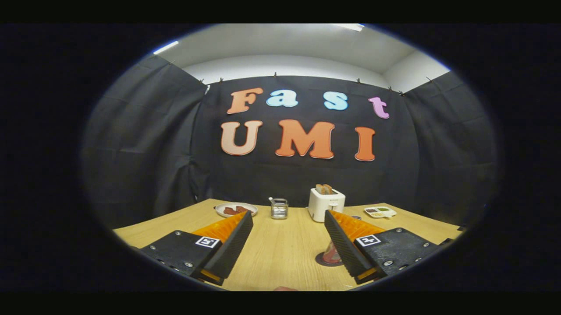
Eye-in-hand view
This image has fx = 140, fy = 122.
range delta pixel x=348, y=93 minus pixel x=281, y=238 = 37.8 cm
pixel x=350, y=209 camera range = 73.8 cm
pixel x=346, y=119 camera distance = 82.1 cm
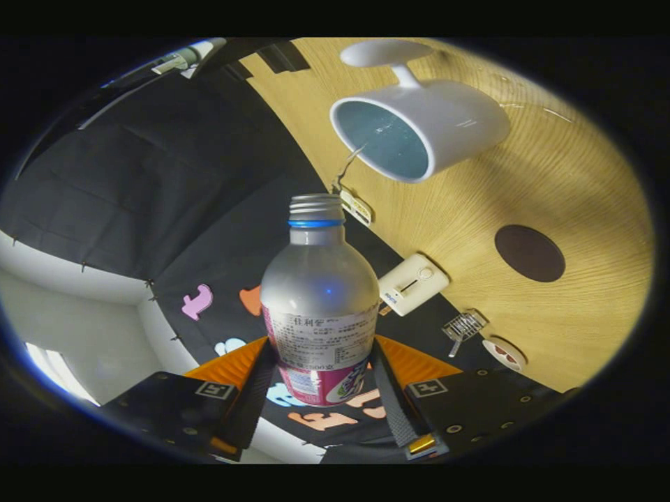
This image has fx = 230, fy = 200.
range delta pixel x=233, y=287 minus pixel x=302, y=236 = 75.3 cm
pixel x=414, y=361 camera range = 10.0 cm
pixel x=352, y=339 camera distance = 10.3 cm
